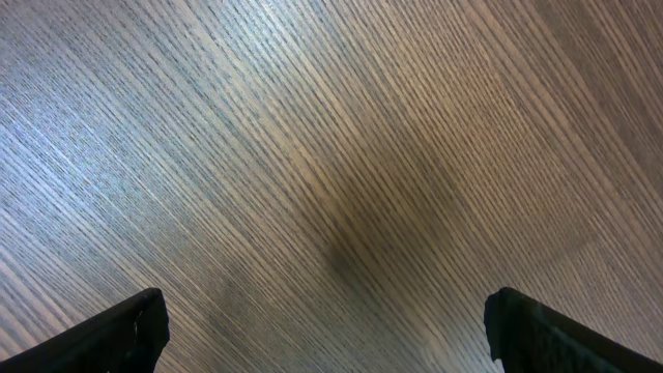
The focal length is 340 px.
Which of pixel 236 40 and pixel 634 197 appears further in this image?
pixel 634 197

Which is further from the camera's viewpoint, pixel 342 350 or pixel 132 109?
pixel 342 350

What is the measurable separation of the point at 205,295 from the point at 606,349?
147 millimetres

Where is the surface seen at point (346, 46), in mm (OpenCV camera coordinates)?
(6, -58, 138)

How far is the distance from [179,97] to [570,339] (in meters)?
0.149

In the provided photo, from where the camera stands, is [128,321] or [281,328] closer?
[128,321]

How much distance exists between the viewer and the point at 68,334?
67 millimetres

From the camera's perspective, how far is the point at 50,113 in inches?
5.42

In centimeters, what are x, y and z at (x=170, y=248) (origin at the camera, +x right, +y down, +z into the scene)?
(-7.3, 2.7, 15.1)

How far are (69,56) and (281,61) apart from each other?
8.5 cm

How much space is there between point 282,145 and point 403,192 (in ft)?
0.188

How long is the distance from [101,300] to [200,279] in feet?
0.157

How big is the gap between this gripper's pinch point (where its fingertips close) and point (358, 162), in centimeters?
7.0

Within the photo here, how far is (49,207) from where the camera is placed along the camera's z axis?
14.5 cm

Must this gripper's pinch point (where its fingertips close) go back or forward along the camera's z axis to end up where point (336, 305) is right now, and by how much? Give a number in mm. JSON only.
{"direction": "forward", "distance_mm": 65}

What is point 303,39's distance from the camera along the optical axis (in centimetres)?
13.6

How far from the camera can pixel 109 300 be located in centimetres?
15.5

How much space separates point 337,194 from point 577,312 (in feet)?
0.444

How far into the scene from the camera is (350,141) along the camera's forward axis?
14.5 cm

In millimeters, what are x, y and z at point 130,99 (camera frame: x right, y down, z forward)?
(-84, -36, 138)

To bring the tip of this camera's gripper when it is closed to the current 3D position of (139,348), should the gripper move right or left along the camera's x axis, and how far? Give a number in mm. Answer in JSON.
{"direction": "left", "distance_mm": 47}

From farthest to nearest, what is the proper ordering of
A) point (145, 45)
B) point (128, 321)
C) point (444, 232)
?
point (444, 232), point (145, 45), point (128, 321)

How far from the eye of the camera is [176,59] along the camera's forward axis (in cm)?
13.6

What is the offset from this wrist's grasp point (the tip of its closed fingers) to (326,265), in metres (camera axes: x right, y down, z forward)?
(-0.002, 0.003, 0.061)

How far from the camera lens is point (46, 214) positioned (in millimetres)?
146

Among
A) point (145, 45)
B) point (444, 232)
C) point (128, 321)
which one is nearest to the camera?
point (128, 321)

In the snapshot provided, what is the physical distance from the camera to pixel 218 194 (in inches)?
5.80
